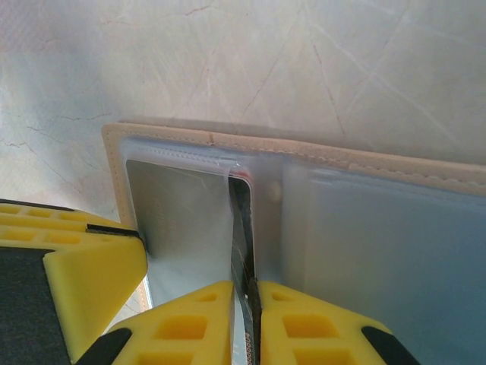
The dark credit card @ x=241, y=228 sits 2.1cm from the gripper's fingertips.
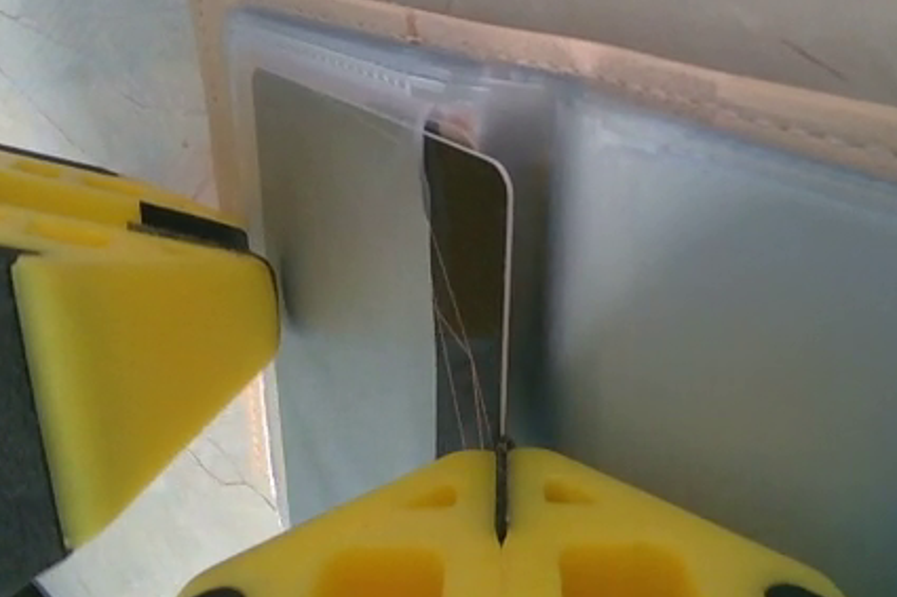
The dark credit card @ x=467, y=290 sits 2.7cm from the gripper's fingertips.
